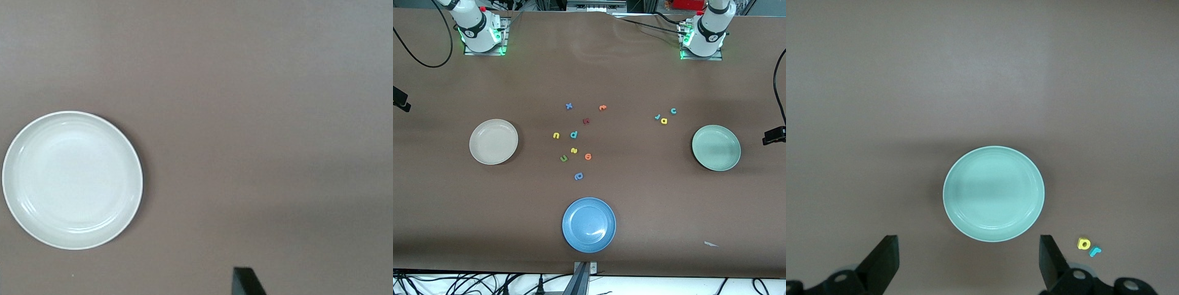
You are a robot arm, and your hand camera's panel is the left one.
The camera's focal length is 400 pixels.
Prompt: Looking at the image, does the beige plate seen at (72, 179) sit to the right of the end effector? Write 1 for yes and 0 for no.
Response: 0

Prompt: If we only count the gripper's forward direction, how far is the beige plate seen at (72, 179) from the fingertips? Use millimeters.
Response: Around 408 millimetres to go.

